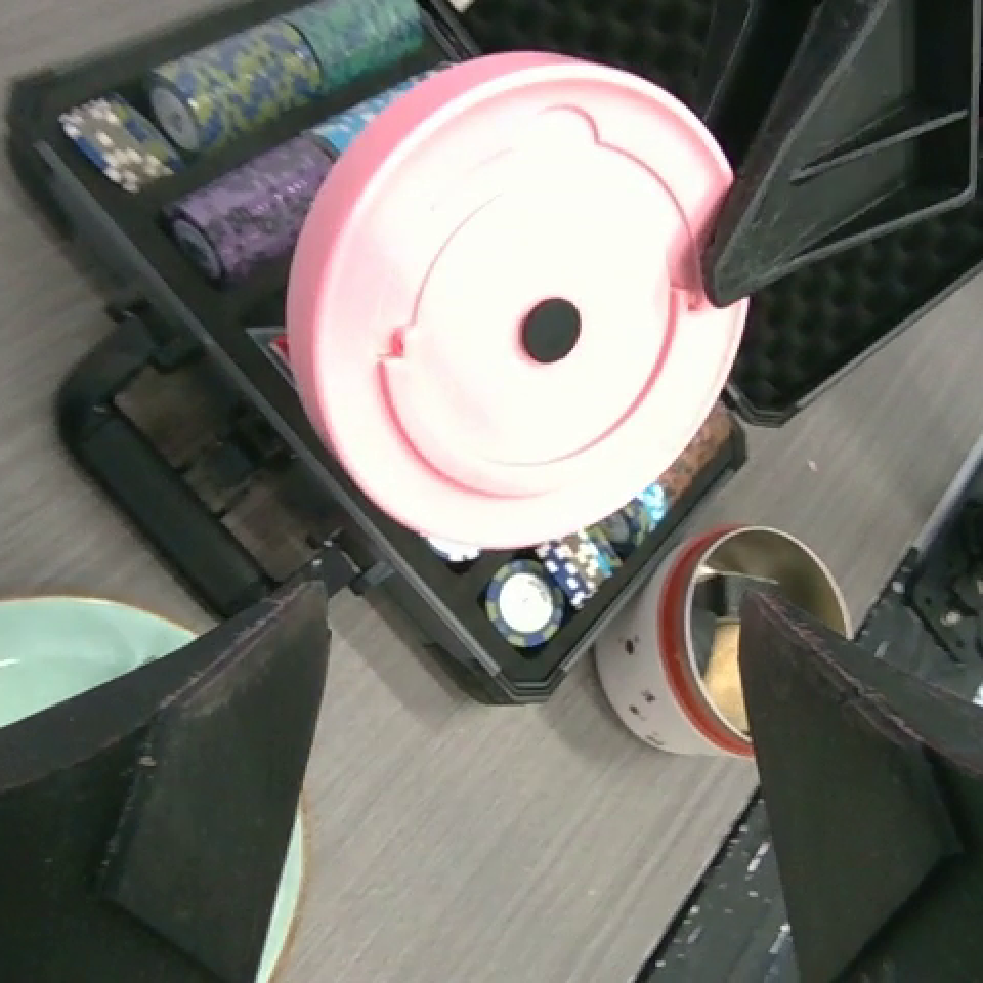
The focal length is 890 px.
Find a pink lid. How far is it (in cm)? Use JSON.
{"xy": [510, 336], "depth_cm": 22.0}
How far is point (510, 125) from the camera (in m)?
0.192
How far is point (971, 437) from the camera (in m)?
0.698
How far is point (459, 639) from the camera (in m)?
0.382
